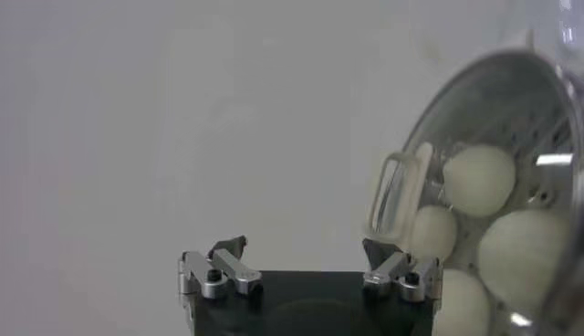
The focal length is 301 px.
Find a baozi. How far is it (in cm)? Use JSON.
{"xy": [479, 179], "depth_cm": 31.4}
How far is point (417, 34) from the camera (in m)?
0.610
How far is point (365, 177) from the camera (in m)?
0.605
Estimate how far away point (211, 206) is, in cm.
59.8
